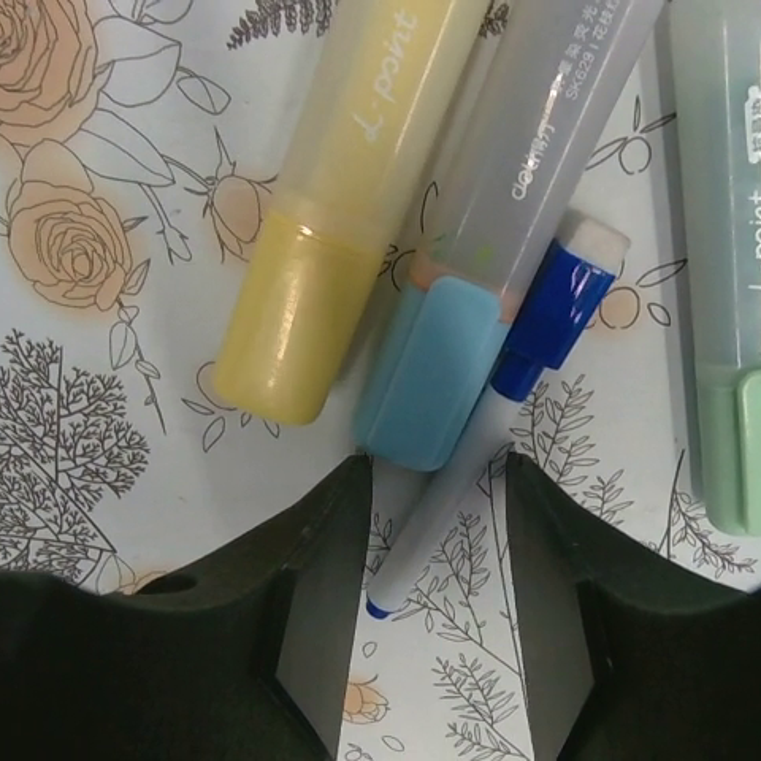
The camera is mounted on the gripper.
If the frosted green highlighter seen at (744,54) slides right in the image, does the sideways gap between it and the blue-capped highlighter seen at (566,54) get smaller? no
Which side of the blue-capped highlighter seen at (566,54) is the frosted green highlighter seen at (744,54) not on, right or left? left
